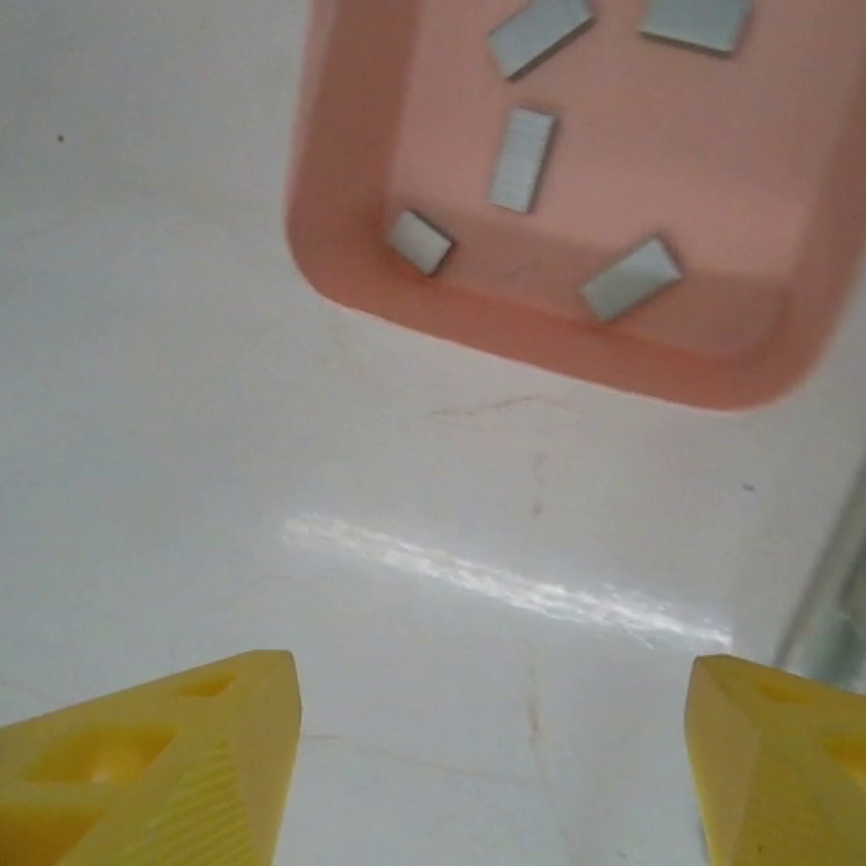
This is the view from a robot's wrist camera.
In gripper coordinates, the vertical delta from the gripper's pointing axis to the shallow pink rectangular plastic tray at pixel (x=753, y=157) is 5.4 centimetres up.
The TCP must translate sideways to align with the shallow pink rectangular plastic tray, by 6.5 centimetres to the right.
